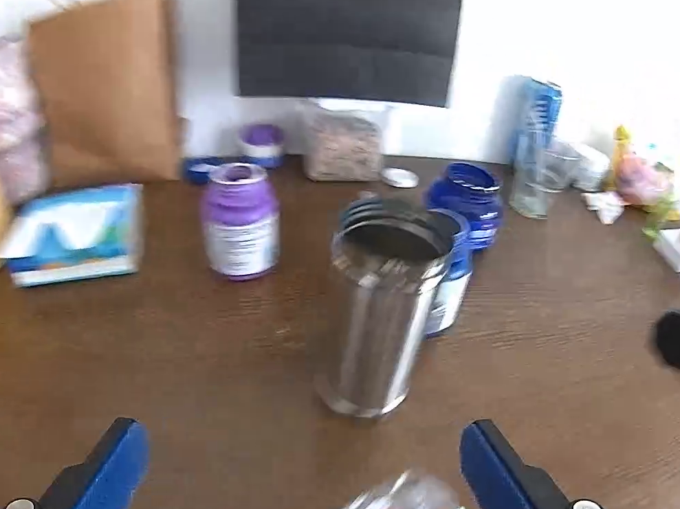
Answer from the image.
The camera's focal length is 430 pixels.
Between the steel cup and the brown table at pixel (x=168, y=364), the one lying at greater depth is the brown table.
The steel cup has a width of 57 mm.
